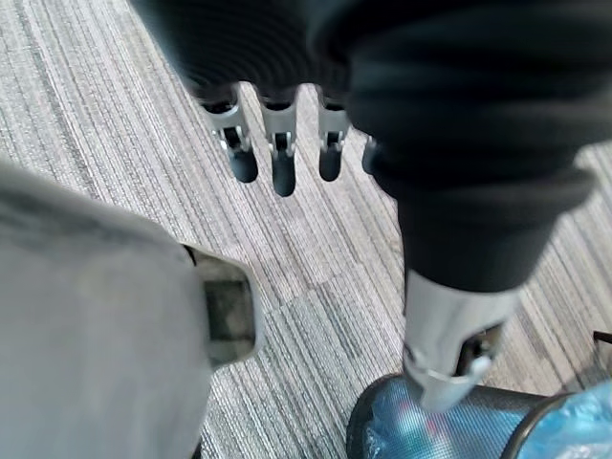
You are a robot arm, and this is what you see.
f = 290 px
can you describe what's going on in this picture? a close-up of black and silver robot hand parts above a grey striped carpet, with a dark-rimmed mesh container holding blue plastic near the bottom.
Tell me the distance between the camera and the surface at column 557, row 387. Around 55.2 centimeters.
Determine the additional camera distance of the surface at column 136, row 176 over the surface at column 150, row 317. Around 26.7 centimeters.
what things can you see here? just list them robot hand parts, striped carpet, dark-rimmed mesh container with blue plastic
Give the range difference of the surface at column 135, row 68 relative to the surface at column 527, row 409. Around 16.9 centimeters.
In this image, is the point @ column 497, row 430 over 20 centimeters away from the camera? (Y/N) Y.
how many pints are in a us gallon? 8 pints
